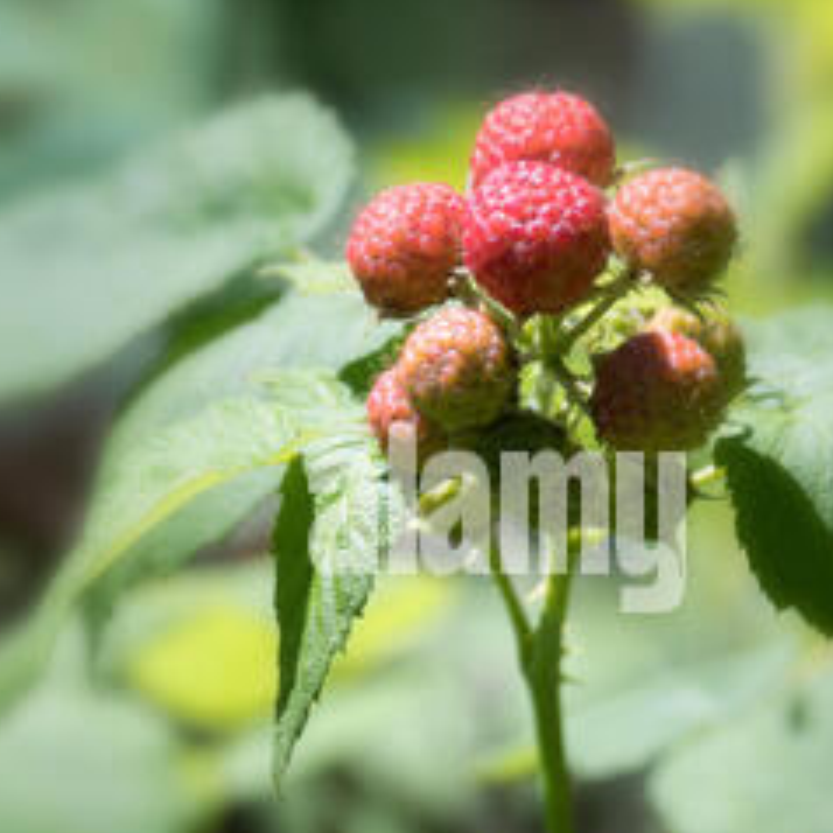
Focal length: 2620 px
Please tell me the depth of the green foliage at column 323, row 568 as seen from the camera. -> About 19.7cm
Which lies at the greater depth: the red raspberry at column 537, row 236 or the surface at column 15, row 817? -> The surface at column 15, row 817
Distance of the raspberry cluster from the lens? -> About 20.2cm
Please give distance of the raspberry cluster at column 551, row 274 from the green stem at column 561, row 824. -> About 5.2cm
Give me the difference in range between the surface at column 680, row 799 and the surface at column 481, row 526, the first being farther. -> About 5.6cm
